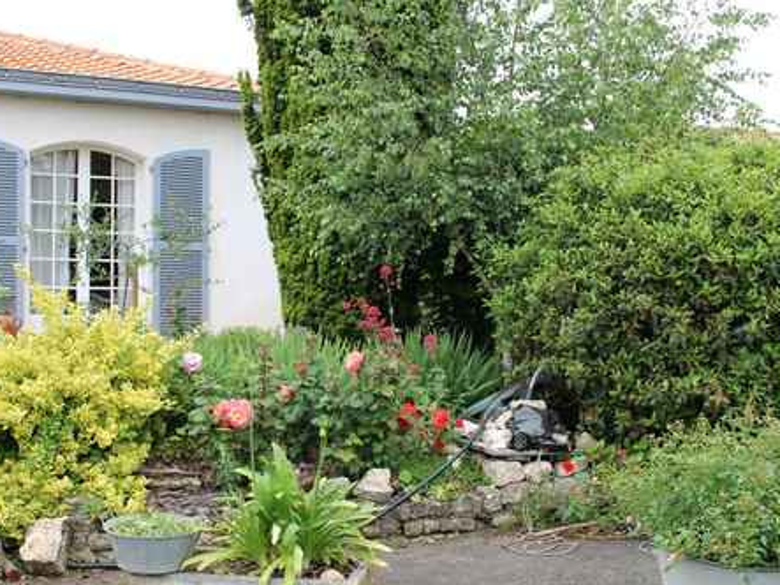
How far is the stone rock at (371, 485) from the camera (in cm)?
600.0
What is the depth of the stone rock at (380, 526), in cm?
604.7
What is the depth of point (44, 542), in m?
5.309
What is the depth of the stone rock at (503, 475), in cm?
636.3
